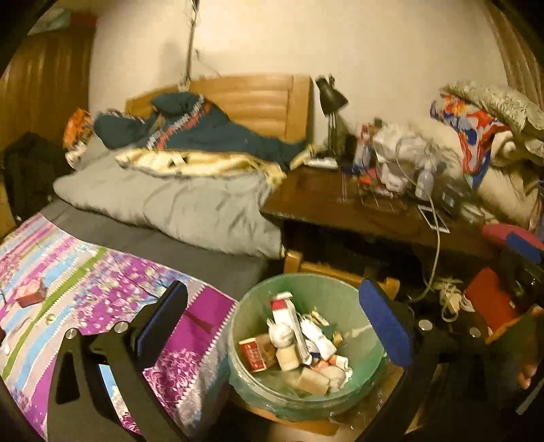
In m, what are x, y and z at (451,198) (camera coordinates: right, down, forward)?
(0.601, -0.088, 0.511)

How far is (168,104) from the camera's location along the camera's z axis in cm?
93.8

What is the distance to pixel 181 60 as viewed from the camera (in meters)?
1.007

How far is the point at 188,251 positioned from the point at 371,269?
0.541 m

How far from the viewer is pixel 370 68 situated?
2.716 feet

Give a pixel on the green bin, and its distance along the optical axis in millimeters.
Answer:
[308,343], 340 millimeters

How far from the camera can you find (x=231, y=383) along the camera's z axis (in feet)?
0.839

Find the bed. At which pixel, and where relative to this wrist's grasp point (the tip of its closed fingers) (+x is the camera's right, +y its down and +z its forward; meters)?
[112, 289], offset (-0.384, 0.119, 0.236)

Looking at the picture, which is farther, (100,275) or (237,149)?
(237,149)

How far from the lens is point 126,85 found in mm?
1163

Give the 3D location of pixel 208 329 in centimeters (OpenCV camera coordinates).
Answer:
(-11.9, 19.0, 33.1)

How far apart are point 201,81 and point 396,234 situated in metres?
1.355

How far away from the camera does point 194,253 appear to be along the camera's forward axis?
51.0 cm

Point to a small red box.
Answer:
[30, 294]

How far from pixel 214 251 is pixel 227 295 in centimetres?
15.3

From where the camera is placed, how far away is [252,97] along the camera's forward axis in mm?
1031

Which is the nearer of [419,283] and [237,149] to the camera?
[419,283]

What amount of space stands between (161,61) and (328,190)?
155.6 centimetres

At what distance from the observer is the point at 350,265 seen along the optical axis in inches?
23.88

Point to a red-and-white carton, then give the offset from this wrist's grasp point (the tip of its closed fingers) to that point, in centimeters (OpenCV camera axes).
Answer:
(285, 315), offset (2.0, 12.8, 22.0)
